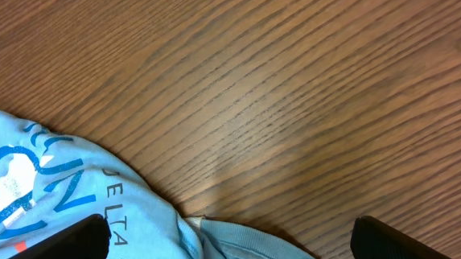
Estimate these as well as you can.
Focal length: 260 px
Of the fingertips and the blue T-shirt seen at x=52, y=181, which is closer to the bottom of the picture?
The fingertips

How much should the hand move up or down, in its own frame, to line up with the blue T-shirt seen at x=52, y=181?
Down by 42 mm

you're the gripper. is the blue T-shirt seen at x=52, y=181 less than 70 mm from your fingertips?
No

